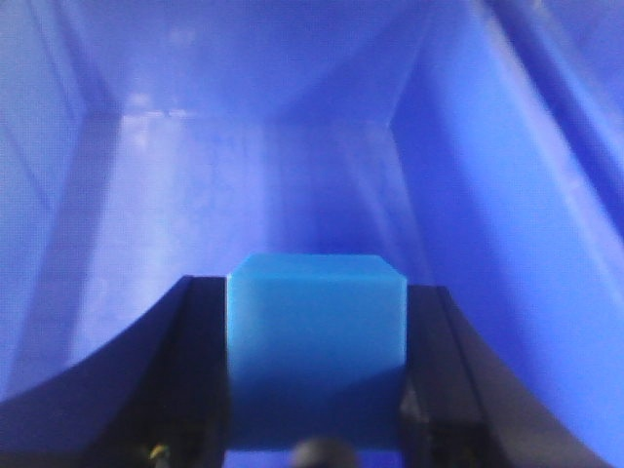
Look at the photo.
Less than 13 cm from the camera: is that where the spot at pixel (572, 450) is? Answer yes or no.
Yes
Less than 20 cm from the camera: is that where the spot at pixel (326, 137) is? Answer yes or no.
No
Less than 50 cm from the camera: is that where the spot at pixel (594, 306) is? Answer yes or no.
Yes
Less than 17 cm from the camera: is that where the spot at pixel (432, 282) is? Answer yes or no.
No
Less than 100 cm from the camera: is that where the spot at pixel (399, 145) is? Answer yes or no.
Yes
